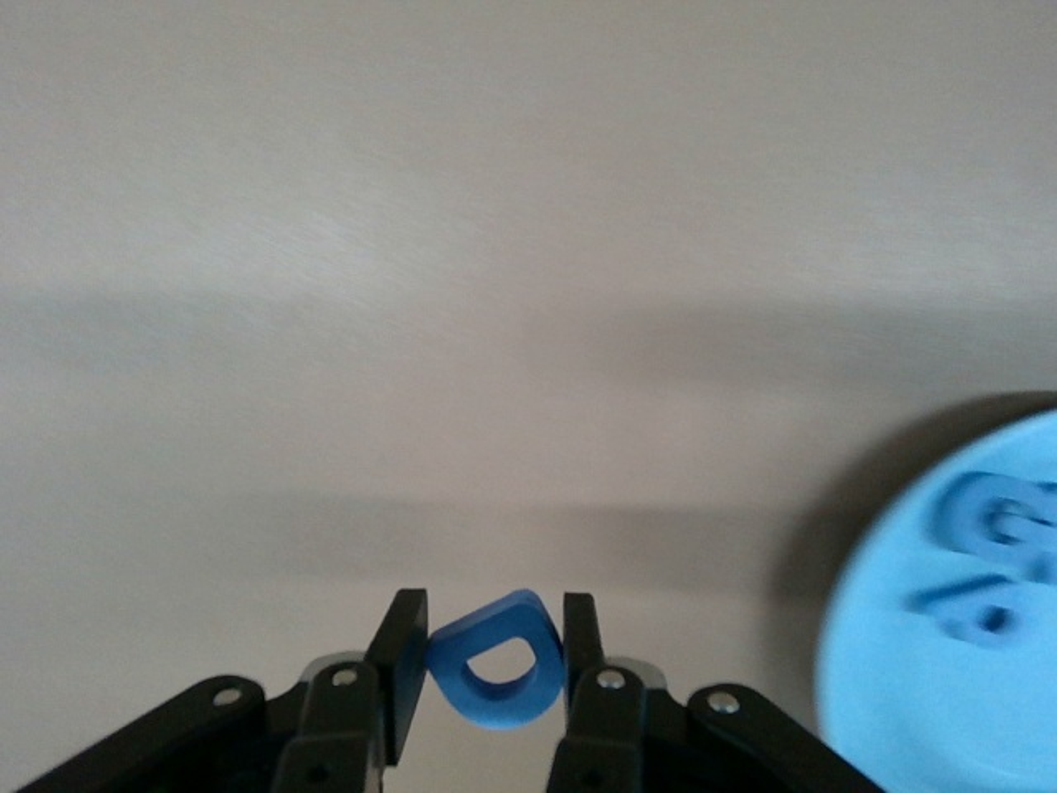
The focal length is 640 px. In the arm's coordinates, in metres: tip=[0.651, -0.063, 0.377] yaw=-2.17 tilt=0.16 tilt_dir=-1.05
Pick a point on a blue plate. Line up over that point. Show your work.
Blue plate: at (937, 651)
Where the gripper would land: (492, 572)
Offset right in the picture: about 0.167 m
Offset up in the picture: about -0.030 m
Picture right, in the arm's axes = (cos(yaw), sin(yaw)) = (cos(-2.17), sin(-2.17)) = (-0.564, -0.826)
Picture up, in the arm's axes = (-sin(yaw), cos(yaw)) = (0.826, -0.564)
Move = offset right * picture right + offset up * picture up = 0.167 * (-0.564, -0.826) + (-0.030) * (0.826, -0.564) = (-0.119, -0.121) m
New position = tip + move = (0.651, -0.063) + (-0.119, -0.121) = (0.532, -0.184) m
Length of the move = sqrt((-0.119)^2 + (-0.121)^2) = 0.170 m
Lined up before moving (within 0.02 m)? 0.170 >= 0.02, so no
